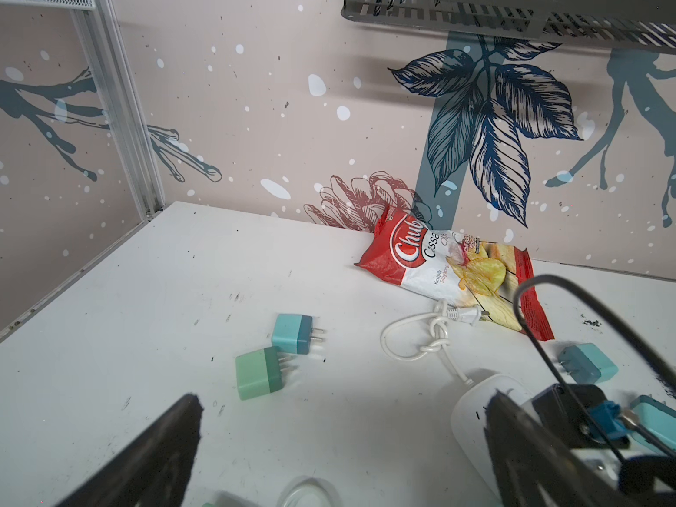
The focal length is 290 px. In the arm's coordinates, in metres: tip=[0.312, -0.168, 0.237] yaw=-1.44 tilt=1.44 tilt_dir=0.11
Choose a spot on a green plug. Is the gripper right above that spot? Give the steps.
Green plug: pixel (257, 364)
Spot straight below the gripper: below the image
Error right in the image ≈ -0.067 m
Error up in the image ≈ 0.148 m
Image right, in the arm's axes = (cos(yaw), sin(yaw)) = (cos(-1.44), sin(-1.44)) = (0.130, -0.991)
Image up, in the arm's axes = (-sin(yaw), cos(yaw)) = (0.991, 0.130)
Move = error right · image right + error up · image up = -0.067 · (0.130, -0.991) + 0.148 · (0.991, 0.130) = (0.138, 0.086) m
Target = tip + move = (0.312, -0.168) + (0.138, 0.086) = (0.450, -0.082) m
Length of the move = √(0.138² + 0.086²) = 0.163 m
Lined up (within 0.02 m)? 0.163 ≥ 0.02, so no
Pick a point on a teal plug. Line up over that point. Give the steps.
Teal plug: pixel (292, 337)
Spot straight below the gripper: below the image
Error right in the image ≈ -0.033 m
Error up in the image ≈ 0.183 m
Image right, in the arm's axes = (cos(yaw), sin(yaw)) = (cos(-1.44), sin(-1.44)) = (0.130, -0.991)
Image up, in the arm's axes = (-sin(yaw), cos(yaw)) = (0.991, 0.130)
Move = error right · image right + error up · image up = -0.033 · (0.130, -0.991) + 0.183 · (0.991, 0.130) = (0.177, 0.056) m
Target = tip + move = (0.312, -0.168) + (0.177, 0.056) = (0.489, -0.112) m
Length of the move = √(0.177² + 0.056²) = 0.186 m
Lined up already (within 0.02 m)? 0.186 ≥ 0.02, so no
